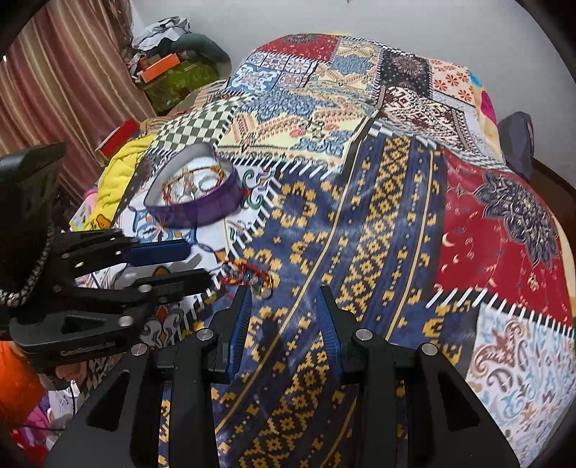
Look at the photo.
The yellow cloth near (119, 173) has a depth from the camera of 44.0 centimetres.
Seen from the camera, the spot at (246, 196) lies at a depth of 21.6 centimetres.
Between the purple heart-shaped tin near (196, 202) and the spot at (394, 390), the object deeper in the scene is the purple heart-shaped tin near (196, 202).
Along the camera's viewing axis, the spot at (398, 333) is 10.4 centimetres out.
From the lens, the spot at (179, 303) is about 16.3 centimetres away.
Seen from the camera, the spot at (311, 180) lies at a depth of 18.7 centimetres.
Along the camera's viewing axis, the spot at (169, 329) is 14.9 centimetres out.
